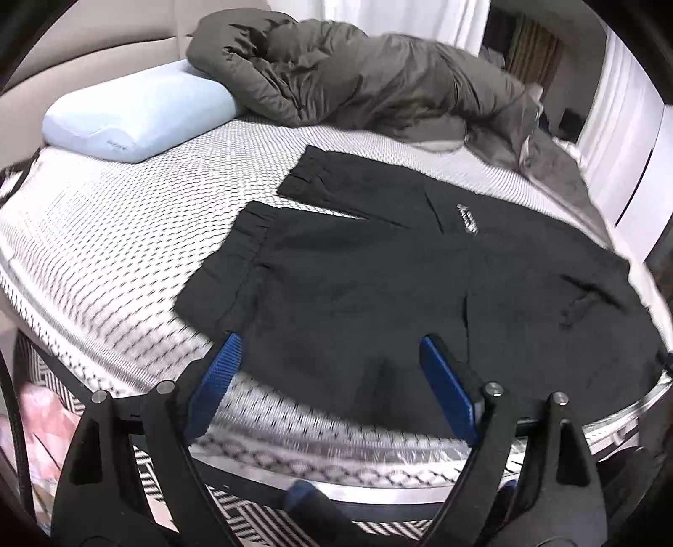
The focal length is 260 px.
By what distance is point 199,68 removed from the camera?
1.311ft

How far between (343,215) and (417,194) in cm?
14.0

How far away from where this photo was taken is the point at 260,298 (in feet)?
0.580

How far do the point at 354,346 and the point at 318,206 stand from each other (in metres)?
0.167

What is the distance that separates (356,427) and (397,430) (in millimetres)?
28

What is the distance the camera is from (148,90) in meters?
0.309

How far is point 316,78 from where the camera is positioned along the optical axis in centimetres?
44.8

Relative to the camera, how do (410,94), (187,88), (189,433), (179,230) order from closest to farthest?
(189,433), (179,230), (187,88), (410,94)

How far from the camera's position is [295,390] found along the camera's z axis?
5.79 inches

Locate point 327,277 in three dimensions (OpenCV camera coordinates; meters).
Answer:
(-0.002, 0.006, 0.199)

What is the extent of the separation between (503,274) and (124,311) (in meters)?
0.376

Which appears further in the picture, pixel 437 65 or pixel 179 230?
pixel 437 65

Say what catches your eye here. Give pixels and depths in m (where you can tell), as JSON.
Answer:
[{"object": "mattress", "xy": [105, 253]}, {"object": "black pants", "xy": [421, 286], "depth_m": 0.215}]

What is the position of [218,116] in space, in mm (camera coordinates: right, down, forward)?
(-226, -310, 425)

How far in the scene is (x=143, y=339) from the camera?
0.456 feet

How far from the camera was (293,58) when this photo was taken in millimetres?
465

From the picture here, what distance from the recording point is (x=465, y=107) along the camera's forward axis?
1.904 feet

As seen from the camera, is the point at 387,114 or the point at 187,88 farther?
the point at 387,114
